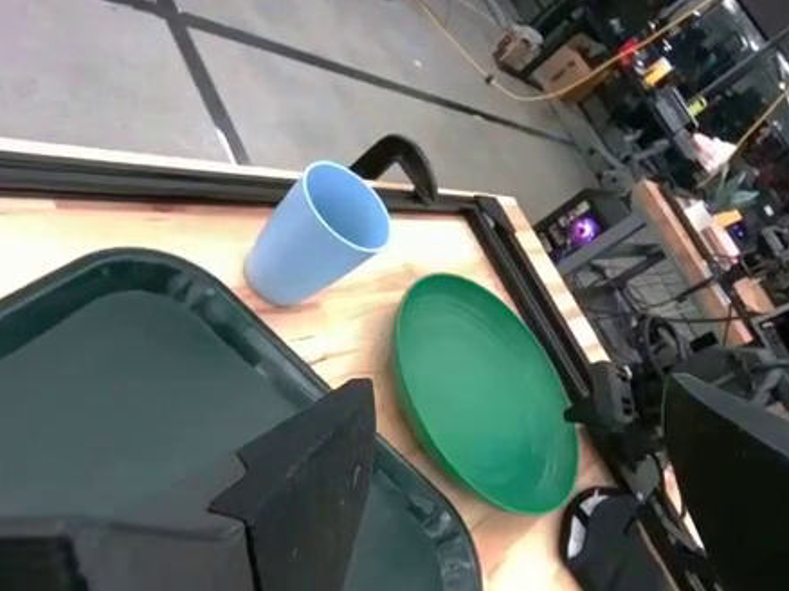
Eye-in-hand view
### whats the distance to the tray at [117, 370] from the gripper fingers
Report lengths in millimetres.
322 millimetres.

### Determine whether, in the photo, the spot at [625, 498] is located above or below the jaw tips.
Below.

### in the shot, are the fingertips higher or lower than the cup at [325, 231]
Lower.

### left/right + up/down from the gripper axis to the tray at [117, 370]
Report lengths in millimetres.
Left 218 millimetres, down 101 millimetres.

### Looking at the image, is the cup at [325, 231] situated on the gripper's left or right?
Left.

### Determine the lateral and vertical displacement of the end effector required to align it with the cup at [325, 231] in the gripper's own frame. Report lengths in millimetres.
Left 107 millimetres, down 36 millimetres.

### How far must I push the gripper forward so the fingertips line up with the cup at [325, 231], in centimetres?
29.5 centimetres.

